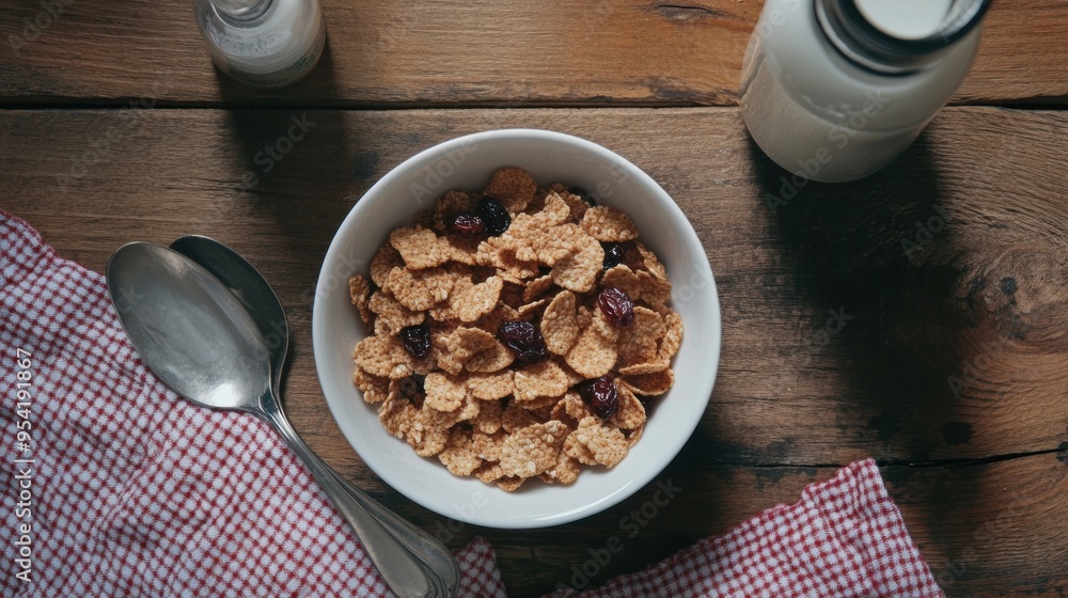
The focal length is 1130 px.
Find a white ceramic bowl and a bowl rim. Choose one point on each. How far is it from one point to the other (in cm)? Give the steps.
White ceramic bowl: at (475, 174), depth: about 41.9 cm
Bowl rim: at (520, 138), depth: about 40.2 cm
Offset across the image: about 2.0 cm
Depth offset = 41.9 - 40.2 = 1.7 cm
Straight-line distance = sqrt(offset across the image^2 + depth offset^2) = sqrt(2.0^2 + 1.7^2) = 2.6 cm
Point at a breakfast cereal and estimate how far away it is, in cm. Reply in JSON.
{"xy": [516, 333], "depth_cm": 41.0}
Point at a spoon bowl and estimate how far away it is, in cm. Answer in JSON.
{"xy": [186, 325], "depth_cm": 44.1}
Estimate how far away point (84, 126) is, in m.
0.453
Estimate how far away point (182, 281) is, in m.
0.440
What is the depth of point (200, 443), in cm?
44.7
